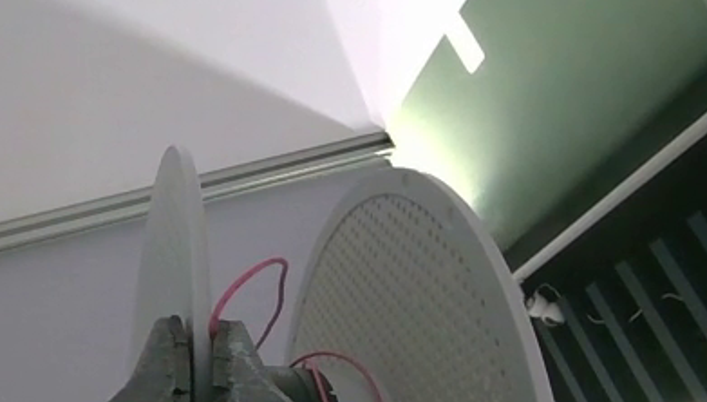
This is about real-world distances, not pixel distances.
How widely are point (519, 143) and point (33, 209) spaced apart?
1280mm

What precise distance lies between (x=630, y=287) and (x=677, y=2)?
1059mm

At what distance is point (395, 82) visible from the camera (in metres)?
1.060

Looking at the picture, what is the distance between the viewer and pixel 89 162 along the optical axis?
88.7 cm

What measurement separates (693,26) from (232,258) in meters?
1.158

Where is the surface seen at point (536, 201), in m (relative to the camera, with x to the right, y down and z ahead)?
(0.503, 0.006, 2.334)

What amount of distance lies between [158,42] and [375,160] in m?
0.463

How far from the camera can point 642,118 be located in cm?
206.8

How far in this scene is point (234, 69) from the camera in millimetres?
862

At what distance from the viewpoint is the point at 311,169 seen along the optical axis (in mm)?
1105

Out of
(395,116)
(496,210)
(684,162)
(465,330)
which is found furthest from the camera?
(496,210)

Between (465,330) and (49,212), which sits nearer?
(465,330)

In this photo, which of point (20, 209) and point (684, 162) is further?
point (684, 162)

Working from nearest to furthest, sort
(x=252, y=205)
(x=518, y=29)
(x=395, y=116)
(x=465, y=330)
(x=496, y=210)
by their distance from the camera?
(x=465, y=330) → (x=252, y=205) → (x=395, y=116) → (x=518, y=29) → (x=496, y=210)

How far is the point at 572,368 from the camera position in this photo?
2.706 meters

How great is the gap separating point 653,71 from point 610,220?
0.576m

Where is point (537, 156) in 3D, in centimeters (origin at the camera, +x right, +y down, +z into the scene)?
(44.4, -10.7, 204.9)

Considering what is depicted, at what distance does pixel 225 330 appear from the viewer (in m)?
0.136

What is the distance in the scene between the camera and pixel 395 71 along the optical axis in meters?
1.033

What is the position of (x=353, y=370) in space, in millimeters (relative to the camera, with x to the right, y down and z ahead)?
(-1, 43, 200)

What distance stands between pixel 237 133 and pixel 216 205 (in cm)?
11.5

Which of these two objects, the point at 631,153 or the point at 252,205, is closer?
the point at 252,205

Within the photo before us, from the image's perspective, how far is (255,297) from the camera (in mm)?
1010
